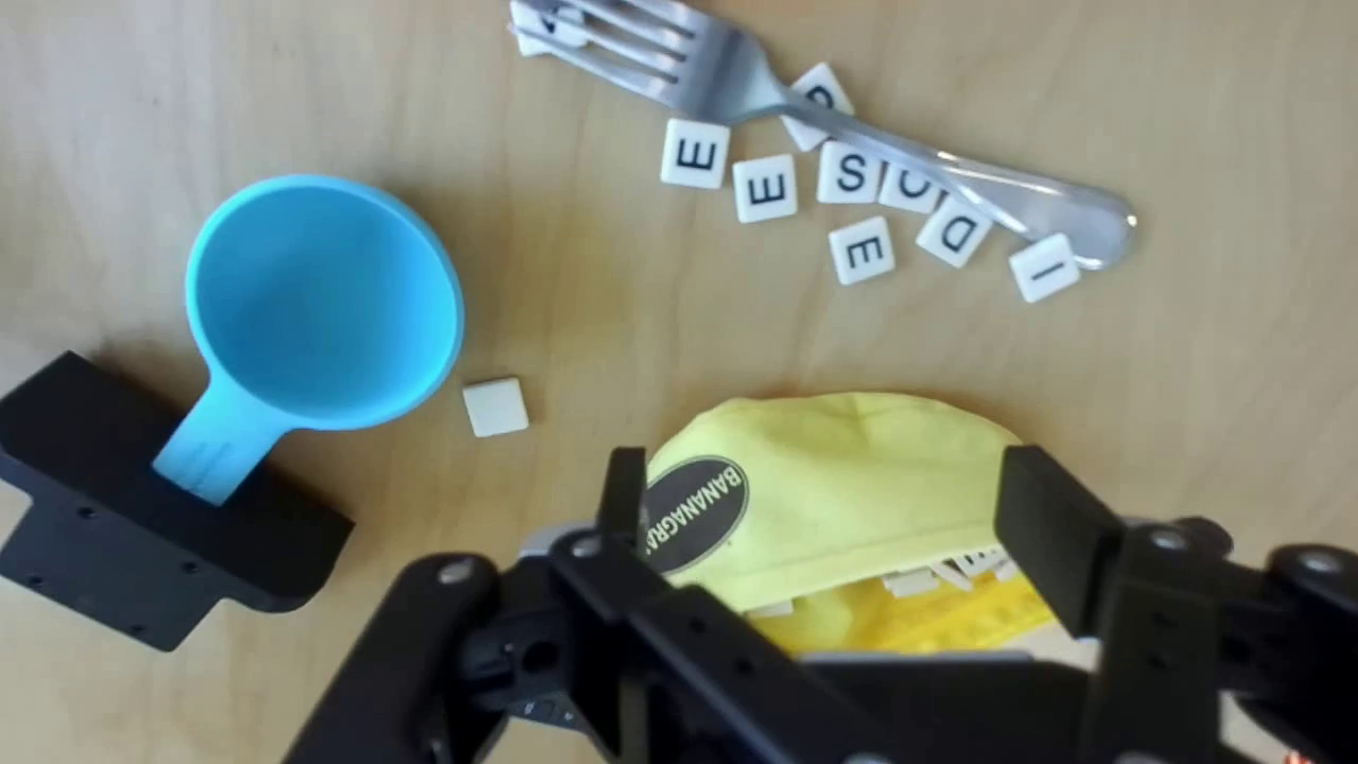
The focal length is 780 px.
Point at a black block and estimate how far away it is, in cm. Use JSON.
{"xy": [149, 530], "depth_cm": 21.9}
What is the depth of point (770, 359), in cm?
27.0
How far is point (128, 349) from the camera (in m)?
0.244
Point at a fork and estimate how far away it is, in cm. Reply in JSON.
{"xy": [732, 69], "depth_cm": 22.4}
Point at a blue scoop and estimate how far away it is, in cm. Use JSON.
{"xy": [324, 302], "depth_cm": 23.7}
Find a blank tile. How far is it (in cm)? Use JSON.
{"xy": [497, 406], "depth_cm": 26.2}
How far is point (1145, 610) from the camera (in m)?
0.096
